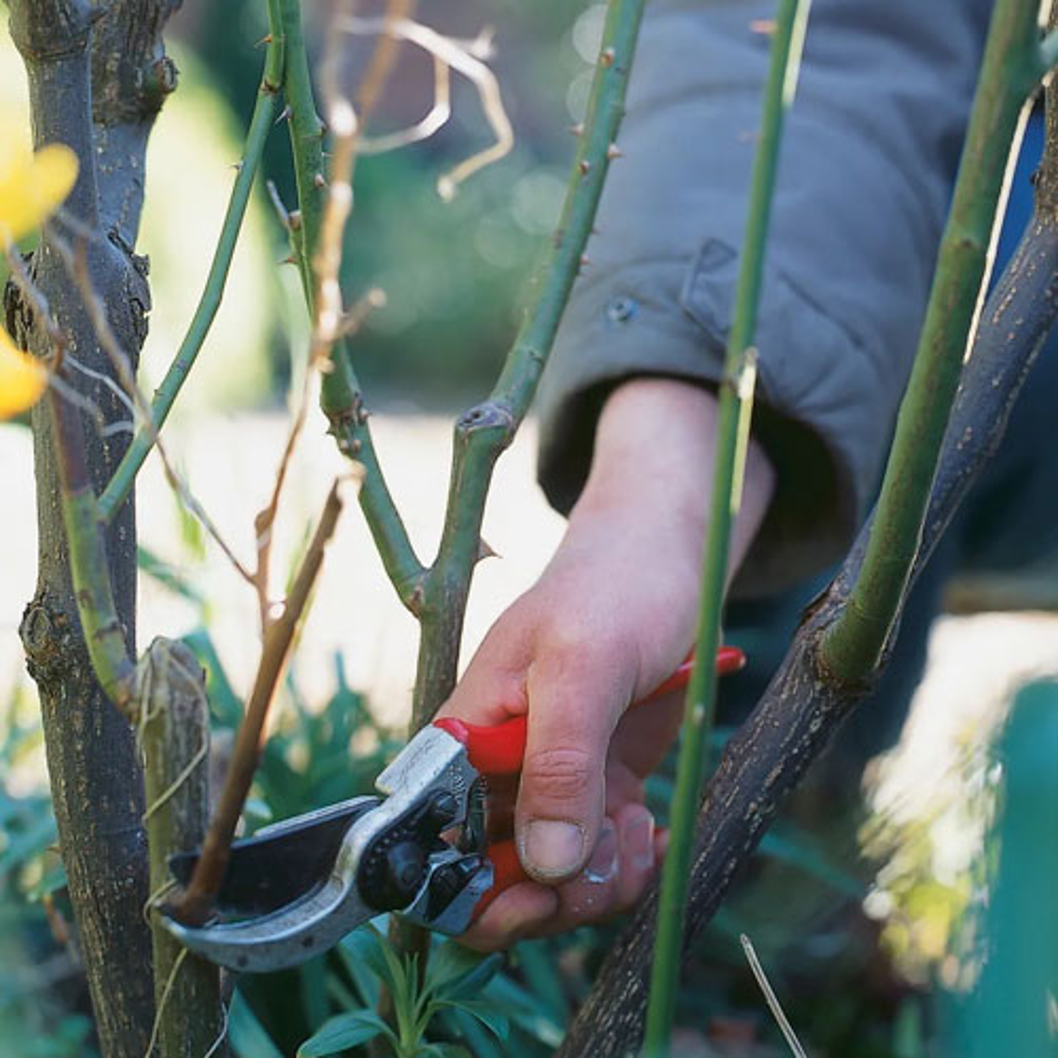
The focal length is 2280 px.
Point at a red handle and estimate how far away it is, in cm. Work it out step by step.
Position in the image: (513, 733)
Edges: (466, 752), (743, 659)
Span in pixels = sqrt((743 - 466)^2 + (752 - 659)^2) = 292 px
Actual span ≈ 10.1 cm
Distance from the camera = focal length * actual span / span in pixels = 2280 * 10.1 / 292 = 78.9 cm
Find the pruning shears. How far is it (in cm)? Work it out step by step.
Position in the image: (379, 851)
Edges: (193, 949), (743, 657)
Span in pixels = sqrt((743 - 193)^2 + (949 - 657)^2) = 623 px
Actual span ≈ 19.8 cm
Distance from the camera = focal length * actual span / span in pixels = 2280 * 19.8 / 623 = 72.5 cm
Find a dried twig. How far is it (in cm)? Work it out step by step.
Position in the image: (254, 728)
Edges: (191, 923), (335, 483)
Span in pixels = sqrt((335 - 191)^2 + (923 - 483)^2) = 463 px
Actual span ≈ 12.5 cm
Distance from the camera = focal length * actual span / span in pixels = 2280 * 12.5 / 463 = 61.6 cm
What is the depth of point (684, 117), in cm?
109.0
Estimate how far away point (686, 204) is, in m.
1.036
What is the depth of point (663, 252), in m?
1.019
